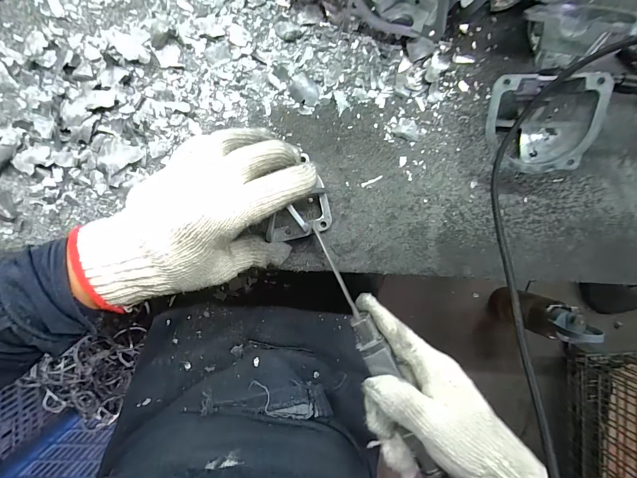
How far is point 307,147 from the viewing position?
289 millimetres

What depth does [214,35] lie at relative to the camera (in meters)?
0.279

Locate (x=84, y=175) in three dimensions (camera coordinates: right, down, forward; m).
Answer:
(-0.210, -0.057, 0.276)

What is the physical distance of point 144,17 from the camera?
277mm

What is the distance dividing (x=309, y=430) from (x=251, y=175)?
0.849ft

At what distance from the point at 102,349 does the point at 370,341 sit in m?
0.826

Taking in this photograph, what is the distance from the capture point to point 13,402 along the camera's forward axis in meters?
0.806

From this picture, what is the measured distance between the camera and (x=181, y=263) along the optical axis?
0.218 meters

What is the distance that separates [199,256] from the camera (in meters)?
0.219

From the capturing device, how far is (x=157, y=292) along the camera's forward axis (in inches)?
9.21

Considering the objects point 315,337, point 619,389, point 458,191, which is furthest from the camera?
point 619,389

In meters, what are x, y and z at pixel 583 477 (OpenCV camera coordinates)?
(0.917, 0.827, 1.063)

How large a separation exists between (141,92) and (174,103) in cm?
3.0

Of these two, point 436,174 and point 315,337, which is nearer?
point 436,174

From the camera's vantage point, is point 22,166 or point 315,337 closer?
point 22,166

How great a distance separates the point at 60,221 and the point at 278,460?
0.288 meters

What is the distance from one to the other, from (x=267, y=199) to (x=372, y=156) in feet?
0.407

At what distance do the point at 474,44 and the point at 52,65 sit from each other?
0.388 m

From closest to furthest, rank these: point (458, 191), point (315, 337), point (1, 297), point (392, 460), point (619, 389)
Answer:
point (1, 297)
point (392, 460)
point (458, 191)
point (315, 337)
point (619, 389)

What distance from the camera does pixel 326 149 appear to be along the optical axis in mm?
290

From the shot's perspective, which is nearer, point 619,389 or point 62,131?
point 62,131

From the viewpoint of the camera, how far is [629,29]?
0.232 m

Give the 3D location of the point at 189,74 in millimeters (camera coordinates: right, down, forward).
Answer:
(-118, -151, 280)
